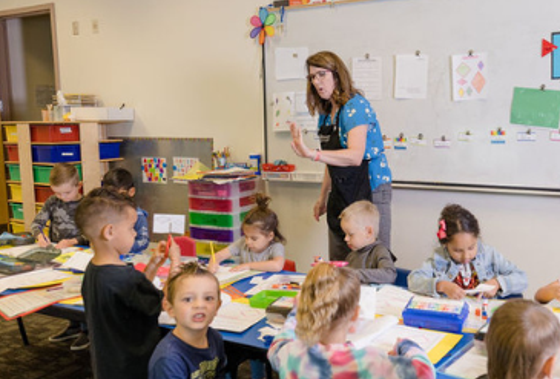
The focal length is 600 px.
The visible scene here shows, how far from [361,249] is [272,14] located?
2.21 m

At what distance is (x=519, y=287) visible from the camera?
2.15 meters

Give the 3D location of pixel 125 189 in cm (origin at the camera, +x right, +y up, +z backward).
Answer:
(-92, 0, -364)

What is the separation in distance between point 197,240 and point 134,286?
2.49 m

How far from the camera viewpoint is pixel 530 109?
3.32 metres

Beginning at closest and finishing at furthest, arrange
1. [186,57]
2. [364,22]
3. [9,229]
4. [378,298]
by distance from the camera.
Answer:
[378,298] < [364,22] < [186,57] < [9,229]

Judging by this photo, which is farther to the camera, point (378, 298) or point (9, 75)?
point (9, 75)

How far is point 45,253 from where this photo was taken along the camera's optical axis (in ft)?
9.48

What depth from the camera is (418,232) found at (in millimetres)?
3793

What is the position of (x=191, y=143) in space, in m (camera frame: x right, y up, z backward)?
(-0.68, 0.35, -4.67)

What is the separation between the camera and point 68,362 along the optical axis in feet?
10.8

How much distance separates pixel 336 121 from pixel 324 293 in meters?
1.62

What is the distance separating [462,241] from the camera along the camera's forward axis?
7.39 ft

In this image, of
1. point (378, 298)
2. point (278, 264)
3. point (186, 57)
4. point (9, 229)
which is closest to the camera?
point (378, 298)

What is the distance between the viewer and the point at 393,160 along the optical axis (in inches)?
150

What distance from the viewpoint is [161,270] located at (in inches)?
106

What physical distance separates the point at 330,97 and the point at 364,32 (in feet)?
3.38

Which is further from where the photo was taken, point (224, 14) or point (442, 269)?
point (224, 14)

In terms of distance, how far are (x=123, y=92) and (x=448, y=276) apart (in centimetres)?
352

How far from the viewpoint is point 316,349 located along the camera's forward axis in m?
1.47

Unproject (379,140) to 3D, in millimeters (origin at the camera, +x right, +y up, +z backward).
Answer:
(496, 242, -2980)

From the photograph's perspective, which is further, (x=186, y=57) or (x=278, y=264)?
(x=186, y=57)

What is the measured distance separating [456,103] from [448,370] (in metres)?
2.29
